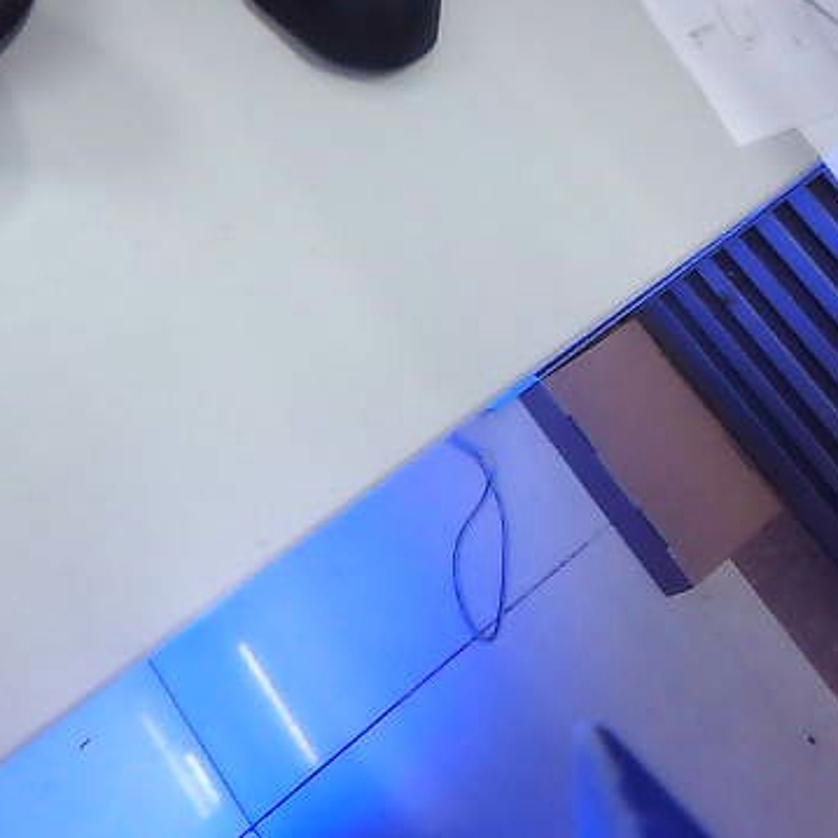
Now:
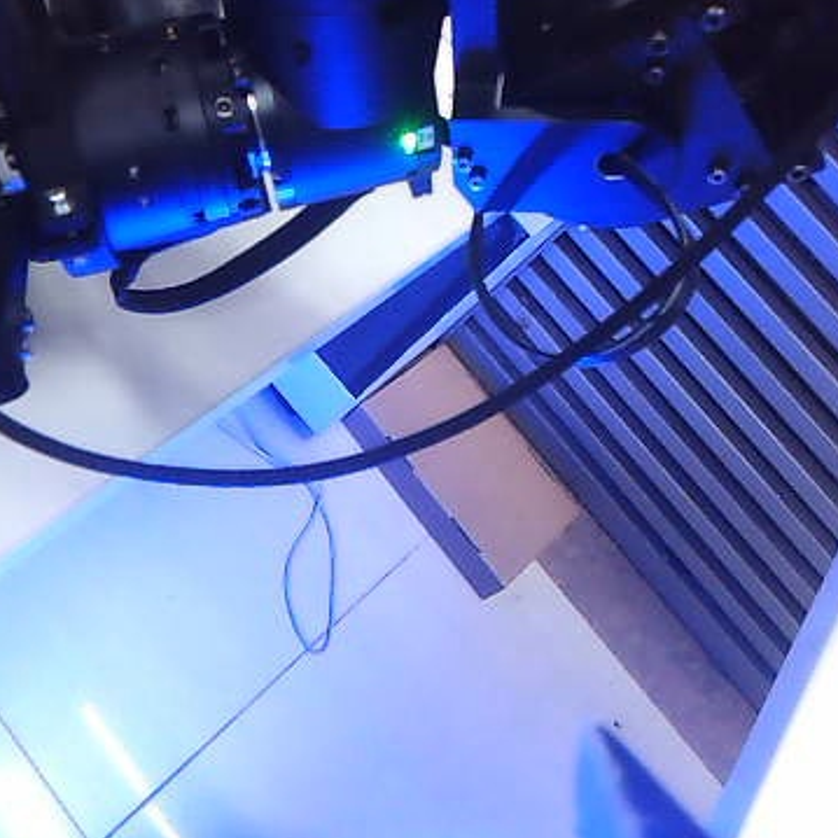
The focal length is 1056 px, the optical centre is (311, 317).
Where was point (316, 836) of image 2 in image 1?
[481, 835]
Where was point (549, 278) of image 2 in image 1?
[762, 251]
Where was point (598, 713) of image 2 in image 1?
[790, 726]
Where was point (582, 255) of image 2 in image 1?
[804, 228]
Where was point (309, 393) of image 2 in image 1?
hidden
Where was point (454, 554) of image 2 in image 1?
[637, 546]
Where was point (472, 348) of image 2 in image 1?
[667, 325]
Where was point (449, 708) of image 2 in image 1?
[626, 710]
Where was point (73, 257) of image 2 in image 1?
moved
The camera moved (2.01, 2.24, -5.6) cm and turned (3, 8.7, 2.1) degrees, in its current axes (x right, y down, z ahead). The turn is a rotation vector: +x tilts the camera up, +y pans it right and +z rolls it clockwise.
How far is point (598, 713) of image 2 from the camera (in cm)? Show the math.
Same point in image 1: (790, 726)
Lens distortion: small
Without the rotation = (790, 726) rotated by (-3, -8.7, -2.1) degrees = (630, 751)
Disparity in y = 751 − 713 = 38 px
Pixels from centre = 751 − 317 = 434 px
Depth = (focal length × move down − pixels from centre × move ahead) ÷ disparity = (1056 × 2.24 − 434 × (-5.6)) ÷ 38 = (2365.44 − (-2430.4)) ÷ 38 = 4795.84 ÷ 38 = 126.2 cm
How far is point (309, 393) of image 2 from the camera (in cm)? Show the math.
Same point in image 1: hidden, so can't triangulate
Depth ≈ 121.1 cm
